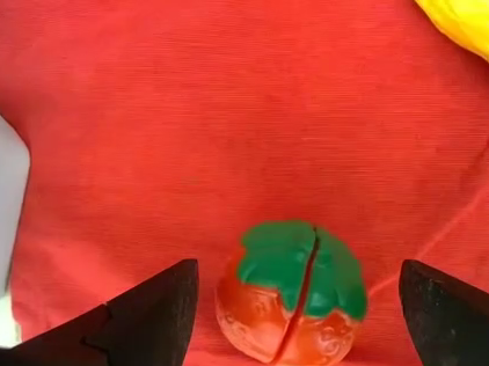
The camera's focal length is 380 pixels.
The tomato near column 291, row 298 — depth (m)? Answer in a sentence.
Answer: It's 0.088 metres away.
